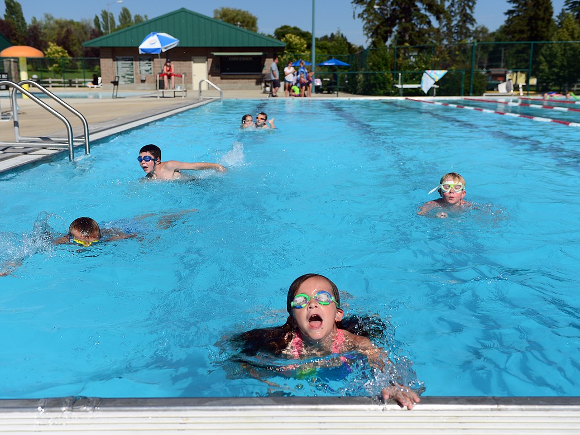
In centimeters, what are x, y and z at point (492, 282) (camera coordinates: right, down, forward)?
(149, 48, 407)

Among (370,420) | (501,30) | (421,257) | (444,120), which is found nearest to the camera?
(370,420)

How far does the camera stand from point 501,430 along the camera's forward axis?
1.81m

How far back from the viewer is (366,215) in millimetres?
5990

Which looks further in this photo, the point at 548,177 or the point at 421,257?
the point at 548,177

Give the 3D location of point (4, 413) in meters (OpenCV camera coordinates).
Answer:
(-0.96, 0.66, 1.84)

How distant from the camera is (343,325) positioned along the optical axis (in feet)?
10.1

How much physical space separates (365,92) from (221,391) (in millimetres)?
27009

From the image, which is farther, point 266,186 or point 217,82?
point 217,82

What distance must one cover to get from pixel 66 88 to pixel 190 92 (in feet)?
31.8

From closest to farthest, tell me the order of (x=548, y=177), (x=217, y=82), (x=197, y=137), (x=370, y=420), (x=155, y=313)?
(x=370, y=420) < (x=155, y=313) < (x=548, y=177) < (x=197, y=137) < (x=217, y=82)

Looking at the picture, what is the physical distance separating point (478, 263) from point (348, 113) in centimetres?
1408

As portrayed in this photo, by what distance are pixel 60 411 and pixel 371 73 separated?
2674 cm

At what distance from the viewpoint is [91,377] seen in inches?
110

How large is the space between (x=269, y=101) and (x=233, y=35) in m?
13.8

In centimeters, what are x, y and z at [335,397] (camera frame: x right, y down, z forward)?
(16, 64, 196)

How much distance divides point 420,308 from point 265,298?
1.06m

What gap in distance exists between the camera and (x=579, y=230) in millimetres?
5468

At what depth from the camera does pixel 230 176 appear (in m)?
7.81

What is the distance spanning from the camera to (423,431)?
181 cm

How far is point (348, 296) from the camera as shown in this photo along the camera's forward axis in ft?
13.0

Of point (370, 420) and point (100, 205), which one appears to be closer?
point (370, 420)

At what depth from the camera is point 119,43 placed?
34853mm
